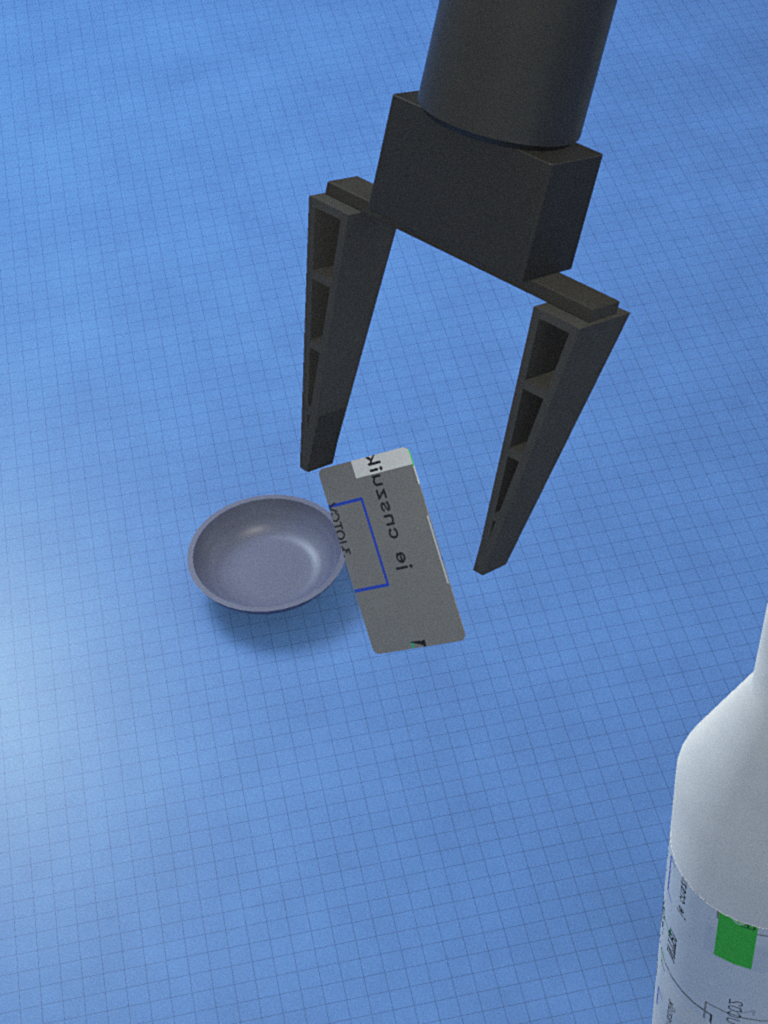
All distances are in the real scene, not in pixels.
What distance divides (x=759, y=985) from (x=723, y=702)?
0.12m

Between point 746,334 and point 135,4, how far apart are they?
583 millimetres

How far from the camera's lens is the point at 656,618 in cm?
94.5

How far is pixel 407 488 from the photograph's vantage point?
779 millimetres

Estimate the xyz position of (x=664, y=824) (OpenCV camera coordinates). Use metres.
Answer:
(0.131, 0.146, 0.856)

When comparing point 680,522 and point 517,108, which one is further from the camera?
point 680,522

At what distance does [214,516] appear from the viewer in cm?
98.8

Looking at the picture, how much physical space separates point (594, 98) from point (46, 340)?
42.7 centimetres

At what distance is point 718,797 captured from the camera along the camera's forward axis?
0.62 metres

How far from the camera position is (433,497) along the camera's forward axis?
3.330 ft

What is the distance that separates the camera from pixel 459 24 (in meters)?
0.67

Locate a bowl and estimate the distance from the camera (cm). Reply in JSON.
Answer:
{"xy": [265, 554], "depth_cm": 98.6}

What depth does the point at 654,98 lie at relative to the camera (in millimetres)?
1277

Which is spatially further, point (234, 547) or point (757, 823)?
point (234, 547)

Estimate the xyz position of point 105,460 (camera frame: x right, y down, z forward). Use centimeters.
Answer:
(-15.9, -2.9, 105.1)

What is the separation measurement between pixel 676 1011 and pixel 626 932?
0.318 feet

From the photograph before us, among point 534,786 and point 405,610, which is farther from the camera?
point 534,786

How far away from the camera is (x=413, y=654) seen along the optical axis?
0.94 metres
